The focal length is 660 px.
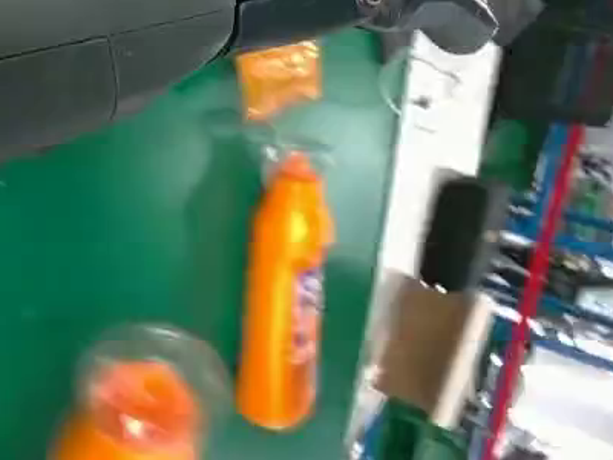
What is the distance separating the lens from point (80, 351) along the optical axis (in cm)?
46.3

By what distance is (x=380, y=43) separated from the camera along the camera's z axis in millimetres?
724

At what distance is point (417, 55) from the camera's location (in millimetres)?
835

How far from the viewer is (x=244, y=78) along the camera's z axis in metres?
0.455
